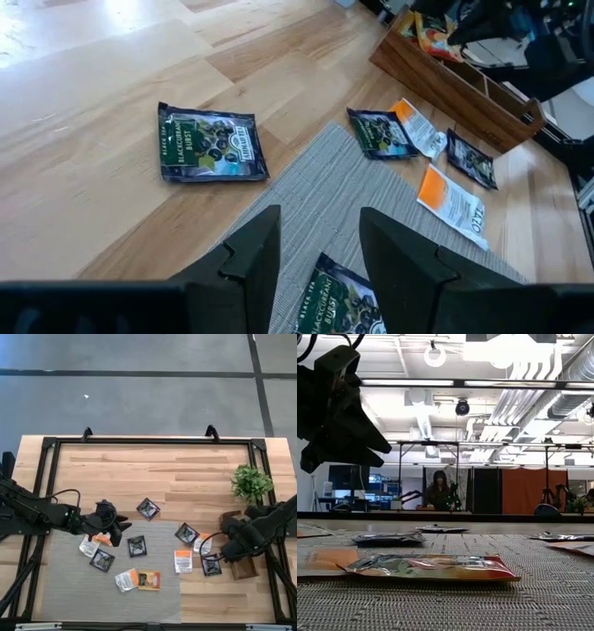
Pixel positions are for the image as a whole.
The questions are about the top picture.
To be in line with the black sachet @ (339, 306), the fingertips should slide 16 millimeters right.
